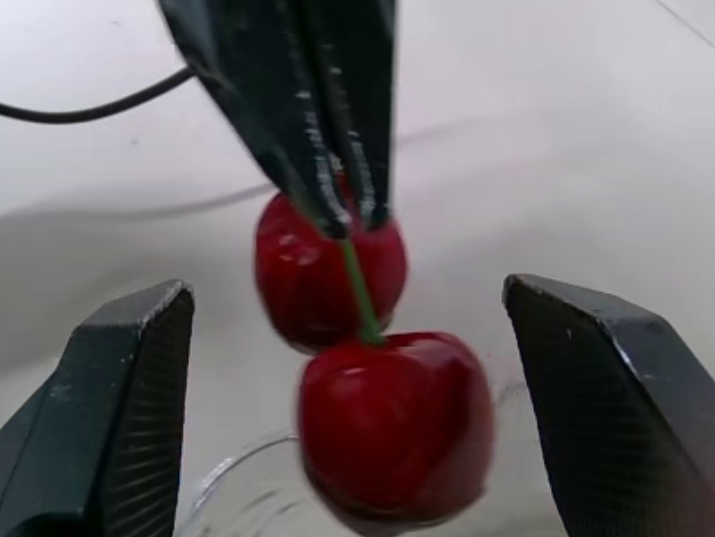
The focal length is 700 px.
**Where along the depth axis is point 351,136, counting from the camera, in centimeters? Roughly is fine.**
7

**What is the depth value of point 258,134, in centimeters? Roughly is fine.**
7

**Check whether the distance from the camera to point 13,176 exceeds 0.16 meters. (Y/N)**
Y

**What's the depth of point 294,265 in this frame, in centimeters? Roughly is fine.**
10

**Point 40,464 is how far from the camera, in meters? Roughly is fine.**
0.06

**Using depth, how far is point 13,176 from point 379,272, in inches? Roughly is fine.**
12

